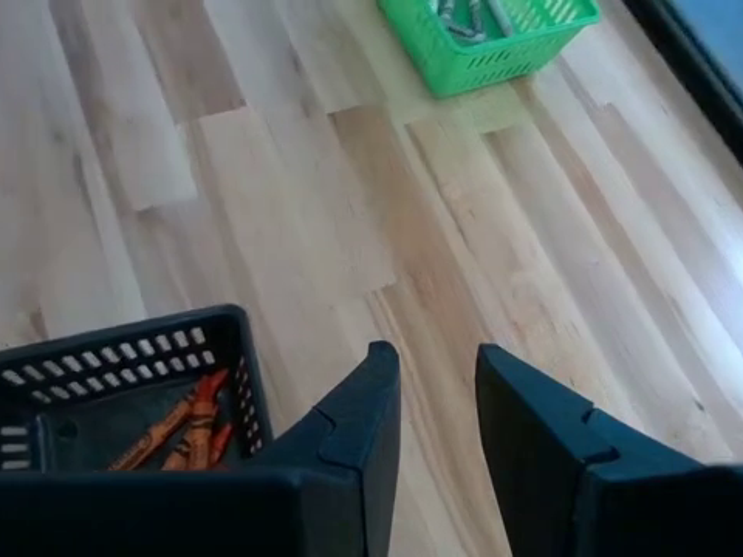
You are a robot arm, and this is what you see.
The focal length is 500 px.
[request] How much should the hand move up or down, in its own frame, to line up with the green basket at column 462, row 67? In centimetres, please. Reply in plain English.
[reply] For the arm to point straight at the green basket at column 462, row 67, its up/down shift in the gripper's frame is 6.8 cm up.
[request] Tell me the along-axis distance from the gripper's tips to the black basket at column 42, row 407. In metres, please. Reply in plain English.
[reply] To be level with the black basket at column 42, row 407, the gripper must still advance 0.089 m.
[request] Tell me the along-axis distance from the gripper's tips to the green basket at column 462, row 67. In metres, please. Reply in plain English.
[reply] To be level with the green basket at column 462, row 67, the gripper must still advance 0.228 m.
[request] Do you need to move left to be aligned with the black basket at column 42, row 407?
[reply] Yes.
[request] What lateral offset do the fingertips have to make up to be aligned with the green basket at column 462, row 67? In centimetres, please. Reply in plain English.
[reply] With respect to the gripper tips, the lateral displacement of the green basket at column 462, row 67 is 2.7 cm to the right.
